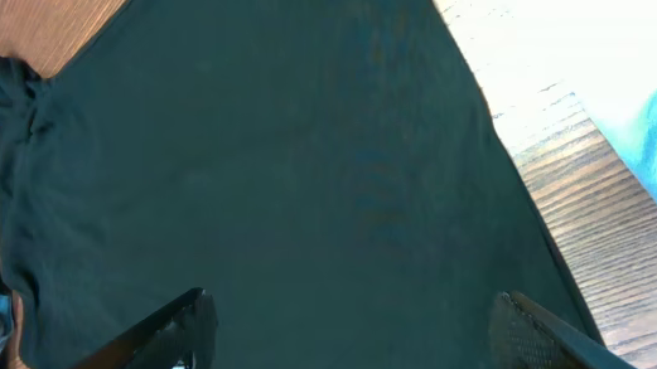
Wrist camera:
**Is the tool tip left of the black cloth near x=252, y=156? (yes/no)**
no

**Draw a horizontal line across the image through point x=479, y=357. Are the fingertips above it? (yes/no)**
Yes.

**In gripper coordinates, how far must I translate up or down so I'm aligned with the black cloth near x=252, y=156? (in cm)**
Shift 6.0 cm down.

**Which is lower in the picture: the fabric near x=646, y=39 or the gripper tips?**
In the picture, the gripper tips appear lower than the fabric near x=646, y=39.

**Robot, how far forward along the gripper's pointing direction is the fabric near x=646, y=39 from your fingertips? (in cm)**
About 11.3 cm, forward only.

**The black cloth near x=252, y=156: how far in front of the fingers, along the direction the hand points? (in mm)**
Roughly 225 mm.

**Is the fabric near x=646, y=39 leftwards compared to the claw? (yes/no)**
no

